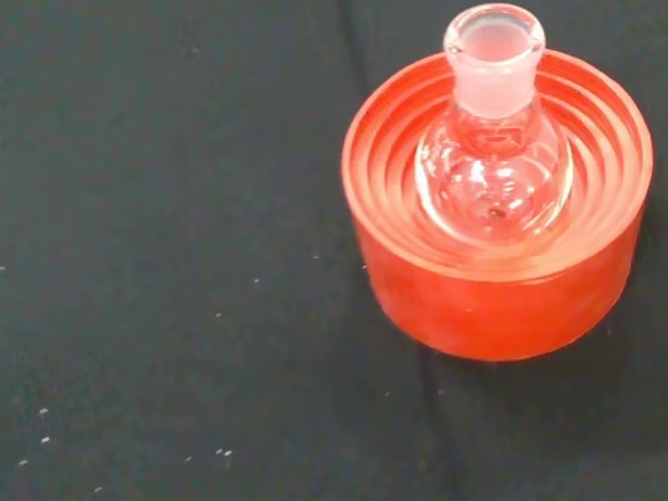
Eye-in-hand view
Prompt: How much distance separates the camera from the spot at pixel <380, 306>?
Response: 31.2 centimetres

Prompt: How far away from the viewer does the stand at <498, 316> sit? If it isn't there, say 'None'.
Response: 27.0 centimetres

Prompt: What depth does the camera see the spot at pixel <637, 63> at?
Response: 35.7 centimetres

